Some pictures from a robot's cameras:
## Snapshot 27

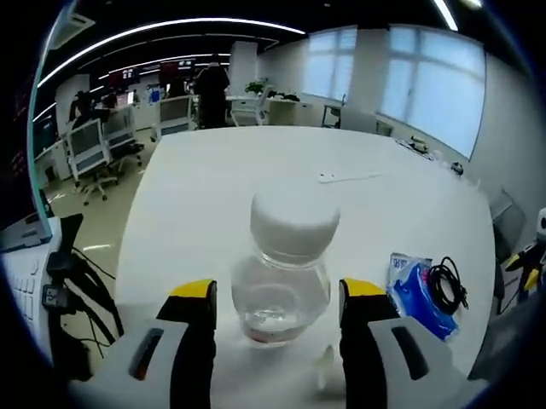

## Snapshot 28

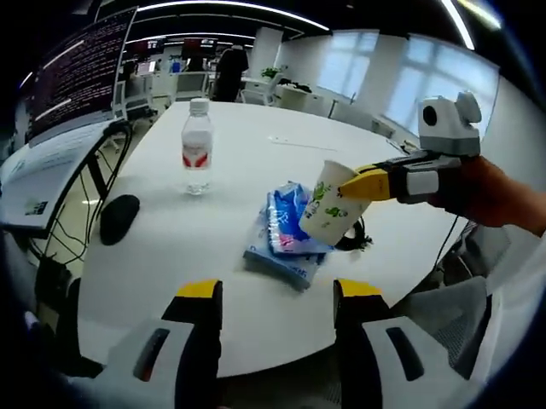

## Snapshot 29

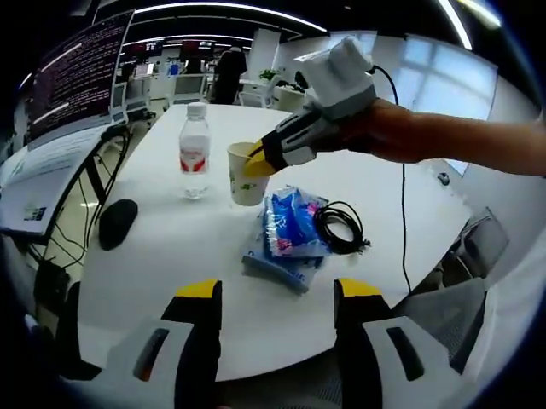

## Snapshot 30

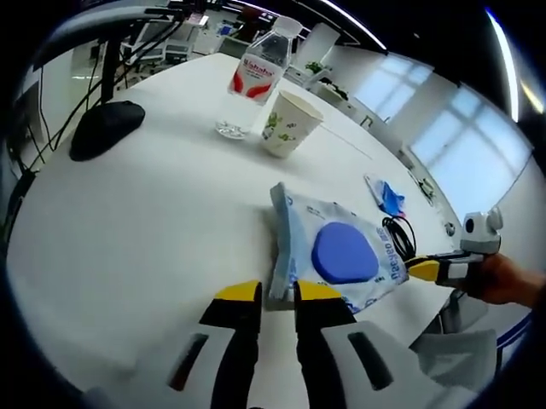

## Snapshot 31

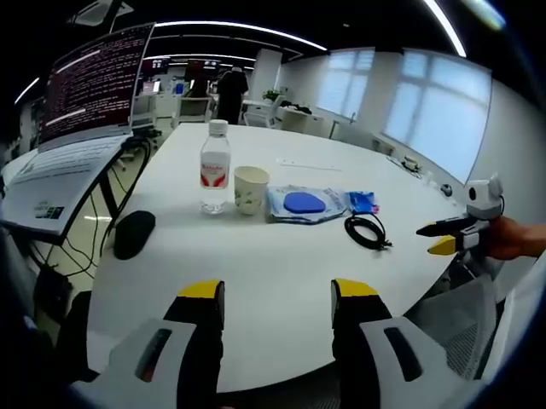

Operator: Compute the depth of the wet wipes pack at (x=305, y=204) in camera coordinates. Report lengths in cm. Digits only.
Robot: 41.8
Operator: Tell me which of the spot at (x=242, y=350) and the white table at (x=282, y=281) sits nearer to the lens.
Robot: spot at (x=242, y=350)
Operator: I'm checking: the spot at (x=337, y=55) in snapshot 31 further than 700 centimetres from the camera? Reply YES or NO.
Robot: NO
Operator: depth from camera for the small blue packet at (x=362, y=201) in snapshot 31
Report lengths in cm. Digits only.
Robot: 49.8
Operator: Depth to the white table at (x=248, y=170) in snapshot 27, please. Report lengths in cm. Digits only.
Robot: 45.3
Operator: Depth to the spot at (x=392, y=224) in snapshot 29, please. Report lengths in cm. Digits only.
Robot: 41.4
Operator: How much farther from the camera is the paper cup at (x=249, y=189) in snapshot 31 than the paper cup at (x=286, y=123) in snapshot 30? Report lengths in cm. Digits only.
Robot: 11.0
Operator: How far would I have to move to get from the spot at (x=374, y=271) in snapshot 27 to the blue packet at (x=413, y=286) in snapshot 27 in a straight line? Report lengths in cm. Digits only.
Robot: 7.1
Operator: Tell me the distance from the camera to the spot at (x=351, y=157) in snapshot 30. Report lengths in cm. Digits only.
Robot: 45.0
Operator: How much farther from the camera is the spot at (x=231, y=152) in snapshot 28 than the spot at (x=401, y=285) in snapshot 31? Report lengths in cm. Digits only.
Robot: 20.3
